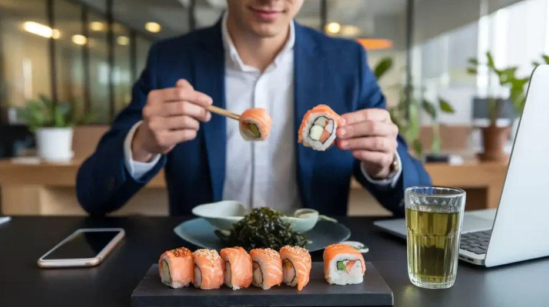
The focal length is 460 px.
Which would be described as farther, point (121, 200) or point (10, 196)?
point (10, 196)

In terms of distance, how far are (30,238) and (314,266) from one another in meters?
0.64

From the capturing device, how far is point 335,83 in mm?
1469

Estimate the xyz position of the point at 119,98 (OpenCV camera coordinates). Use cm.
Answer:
(-222, -78, 653)

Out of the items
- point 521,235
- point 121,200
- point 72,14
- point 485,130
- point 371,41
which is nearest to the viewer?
point 521,235

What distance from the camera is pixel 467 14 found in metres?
7.23

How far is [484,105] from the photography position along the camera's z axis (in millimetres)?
3020

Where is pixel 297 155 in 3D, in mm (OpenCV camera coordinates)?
(70, 7, 1430)

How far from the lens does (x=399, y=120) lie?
9.13 ft

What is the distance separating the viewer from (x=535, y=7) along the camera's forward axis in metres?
6.54

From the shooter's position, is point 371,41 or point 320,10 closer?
point 371,41

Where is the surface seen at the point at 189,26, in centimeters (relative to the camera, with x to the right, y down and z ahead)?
(-121, -181, 652)

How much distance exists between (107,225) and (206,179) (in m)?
0.39

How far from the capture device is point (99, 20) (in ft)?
20.9

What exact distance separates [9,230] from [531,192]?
1.05 meters

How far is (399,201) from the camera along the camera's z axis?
1.23 meters

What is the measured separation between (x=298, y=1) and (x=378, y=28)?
616 cm

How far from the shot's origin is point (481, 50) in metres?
7.14

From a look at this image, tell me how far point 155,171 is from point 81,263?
1.75ft

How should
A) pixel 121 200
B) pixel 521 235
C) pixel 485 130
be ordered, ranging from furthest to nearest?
pixel 485 130 → pixel 121 200 → pixel 521 235

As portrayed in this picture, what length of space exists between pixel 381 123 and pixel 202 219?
0.47 metres

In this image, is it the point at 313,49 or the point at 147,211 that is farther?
the point at 147,211

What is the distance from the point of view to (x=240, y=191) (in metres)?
1.47
